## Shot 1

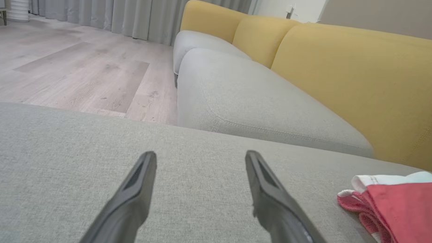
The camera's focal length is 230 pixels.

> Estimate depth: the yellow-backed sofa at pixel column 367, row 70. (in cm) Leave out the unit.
88.8
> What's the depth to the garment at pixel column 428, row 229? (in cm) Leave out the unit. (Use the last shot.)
20.7
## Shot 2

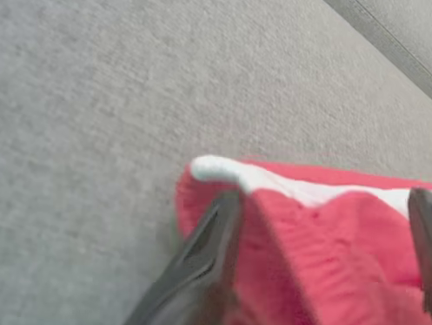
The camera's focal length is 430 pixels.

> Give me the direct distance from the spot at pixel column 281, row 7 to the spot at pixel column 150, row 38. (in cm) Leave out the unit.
10.1
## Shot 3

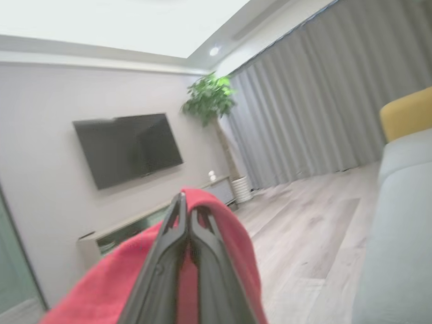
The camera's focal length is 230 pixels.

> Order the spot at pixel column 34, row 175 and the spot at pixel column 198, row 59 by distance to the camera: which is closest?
spot at pixel column 34, row 175
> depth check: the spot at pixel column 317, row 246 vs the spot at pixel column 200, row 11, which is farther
spot at pixel column 200, row 11
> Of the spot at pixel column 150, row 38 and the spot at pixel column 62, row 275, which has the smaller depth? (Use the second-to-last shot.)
spot at pixel column 62, row 275
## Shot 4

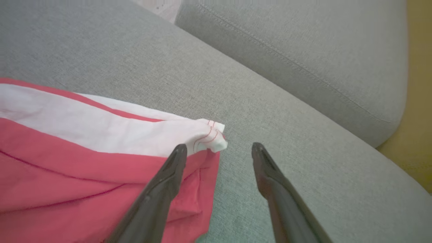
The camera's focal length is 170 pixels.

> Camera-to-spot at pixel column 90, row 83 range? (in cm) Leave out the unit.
17.3
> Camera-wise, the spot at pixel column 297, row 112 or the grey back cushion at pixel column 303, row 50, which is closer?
spot at pixel column 297, row 112
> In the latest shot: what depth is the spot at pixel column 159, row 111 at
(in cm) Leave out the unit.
17.4
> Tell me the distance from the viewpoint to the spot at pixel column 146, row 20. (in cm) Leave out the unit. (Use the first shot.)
333.7
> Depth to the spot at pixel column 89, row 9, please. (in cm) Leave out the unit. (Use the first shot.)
315.2
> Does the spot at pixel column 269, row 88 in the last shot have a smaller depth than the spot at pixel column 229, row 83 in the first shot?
yes
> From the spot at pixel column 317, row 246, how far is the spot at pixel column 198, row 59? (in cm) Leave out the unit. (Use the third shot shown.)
326.7
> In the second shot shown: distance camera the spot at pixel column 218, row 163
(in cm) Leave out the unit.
11.3
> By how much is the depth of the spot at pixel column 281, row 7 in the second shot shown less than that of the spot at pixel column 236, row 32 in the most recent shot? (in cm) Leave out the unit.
10.4
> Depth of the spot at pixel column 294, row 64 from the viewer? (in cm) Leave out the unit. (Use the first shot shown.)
138.4
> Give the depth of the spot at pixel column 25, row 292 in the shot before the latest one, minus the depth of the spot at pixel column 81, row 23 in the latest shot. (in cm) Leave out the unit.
168.7
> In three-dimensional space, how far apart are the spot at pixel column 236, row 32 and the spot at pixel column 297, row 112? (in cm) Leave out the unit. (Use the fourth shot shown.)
21.0
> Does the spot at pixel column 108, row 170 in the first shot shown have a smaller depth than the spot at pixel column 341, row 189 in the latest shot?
no
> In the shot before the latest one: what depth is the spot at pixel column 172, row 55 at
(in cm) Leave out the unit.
330.1
